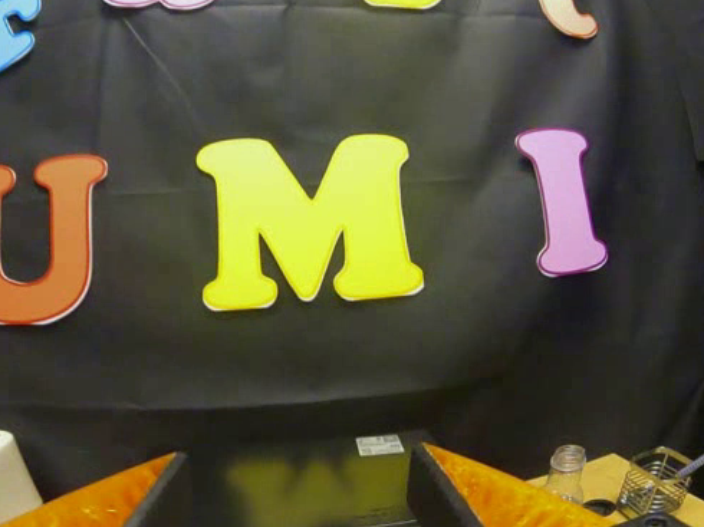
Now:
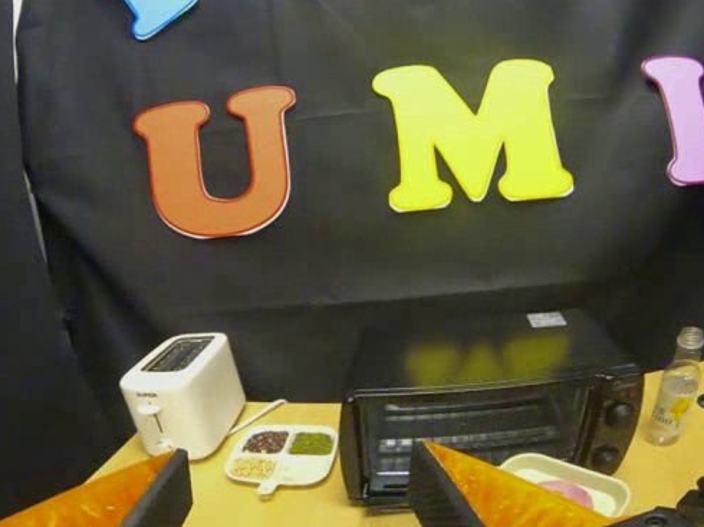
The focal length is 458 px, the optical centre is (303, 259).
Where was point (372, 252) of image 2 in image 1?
[185, 352]
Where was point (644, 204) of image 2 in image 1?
[508, 299]
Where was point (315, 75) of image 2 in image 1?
[135, 144]
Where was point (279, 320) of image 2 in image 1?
[80, 423]
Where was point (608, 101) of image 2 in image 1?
[471, 182]
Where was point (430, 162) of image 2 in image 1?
[253, 254]
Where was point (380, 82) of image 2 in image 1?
[204, 157]
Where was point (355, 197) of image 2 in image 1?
[167, 289]
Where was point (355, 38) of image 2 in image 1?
[186, 103]
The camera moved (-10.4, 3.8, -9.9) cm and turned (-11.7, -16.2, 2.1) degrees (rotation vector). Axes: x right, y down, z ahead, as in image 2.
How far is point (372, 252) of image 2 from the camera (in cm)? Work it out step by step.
Same point in image 1: (185, 352)
Lens distortion: too large to triangulate
Depth ≈ 73.9 cm
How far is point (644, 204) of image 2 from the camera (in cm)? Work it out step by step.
Same point in image 1: (508, 299)
Lens distortion: too large to triangulate
Depth ≈ 64.4 cm
